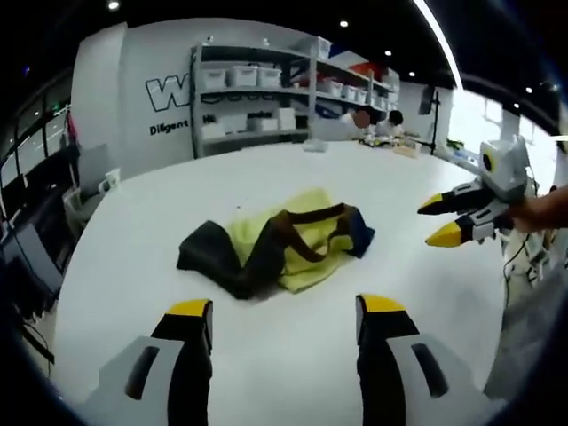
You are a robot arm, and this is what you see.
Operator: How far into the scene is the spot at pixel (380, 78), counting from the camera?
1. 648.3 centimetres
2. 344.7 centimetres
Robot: 2
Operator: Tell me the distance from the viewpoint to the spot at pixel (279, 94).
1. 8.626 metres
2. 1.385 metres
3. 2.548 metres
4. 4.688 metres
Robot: 3
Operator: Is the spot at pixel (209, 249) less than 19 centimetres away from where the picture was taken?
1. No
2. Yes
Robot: 1
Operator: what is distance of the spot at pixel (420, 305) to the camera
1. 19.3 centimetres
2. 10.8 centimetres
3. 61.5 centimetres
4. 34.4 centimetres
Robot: 1
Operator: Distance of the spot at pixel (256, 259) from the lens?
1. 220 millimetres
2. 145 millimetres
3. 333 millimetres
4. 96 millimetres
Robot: 1
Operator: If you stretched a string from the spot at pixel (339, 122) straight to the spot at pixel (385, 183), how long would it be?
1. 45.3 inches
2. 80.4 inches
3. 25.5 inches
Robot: 1
